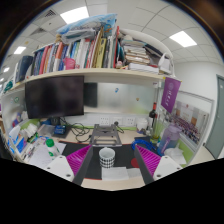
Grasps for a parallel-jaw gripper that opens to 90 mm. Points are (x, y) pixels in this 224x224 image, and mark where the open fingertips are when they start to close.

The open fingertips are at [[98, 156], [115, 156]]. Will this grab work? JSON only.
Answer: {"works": true}

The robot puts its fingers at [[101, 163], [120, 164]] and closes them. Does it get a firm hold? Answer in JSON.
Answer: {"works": false, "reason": "slips"}

